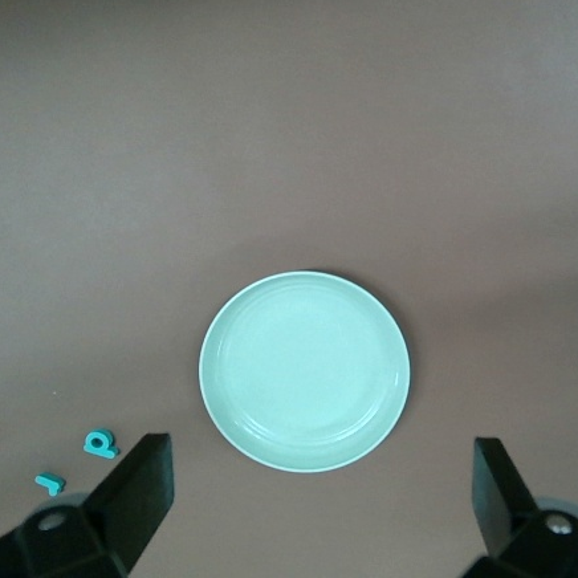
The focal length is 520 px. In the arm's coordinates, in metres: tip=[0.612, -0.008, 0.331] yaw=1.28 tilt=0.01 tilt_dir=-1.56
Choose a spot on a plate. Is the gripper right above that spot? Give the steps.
Plate: pixel (306, 369)
Where the gripper would land: (351, 285)
Offset right in the image ≈ -0.045 m
Offset up in the image ≈ -0.086 m
Image right, in the arm's axes = (cos(yaw), sin(yaw)) = (cos(1.28), sin(1.28)) = (0.287, 0.958)
Image up, in the arm's axes = (-sin(yaw), cos(yaw)) = (-0.958, 0.287)
Move = offset right × image right + offset up × image up = -0.045 × (0.287, 0.958) + (-0.086) × (-0.958, 0.287) = (0.069, -0.068) m
Goal = tip + move = (0.612, -0.008) + (0.069, -0.068) = (0.681, -0.076) m
Length of the move = √(0.069² + (-0.068)²) = 0.097 m
Lined up (within 0.02 m)? 0.097 ≥ 0.02, so no
